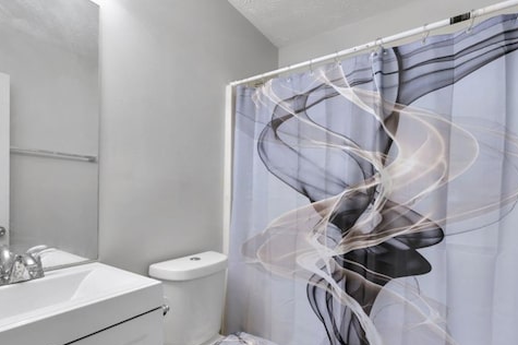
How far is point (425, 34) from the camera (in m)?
1.148
